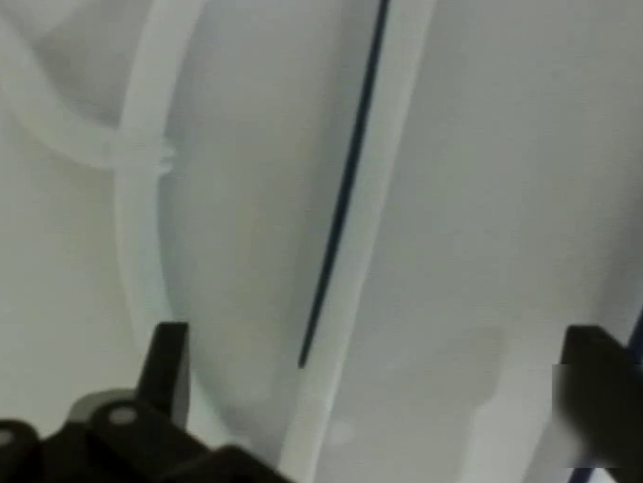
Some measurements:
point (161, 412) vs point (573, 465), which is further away point (573, 465)
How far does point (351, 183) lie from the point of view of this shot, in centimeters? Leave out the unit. 16.2
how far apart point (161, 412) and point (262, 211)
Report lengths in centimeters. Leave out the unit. 6.0
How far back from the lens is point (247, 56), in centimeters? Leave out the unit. 15.4
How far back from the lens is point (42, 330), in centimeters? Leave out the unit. 17.1
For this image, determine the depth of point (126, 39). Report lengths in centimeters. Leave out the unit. 15.2
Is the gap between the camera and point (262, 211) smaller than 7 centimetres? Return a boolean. false
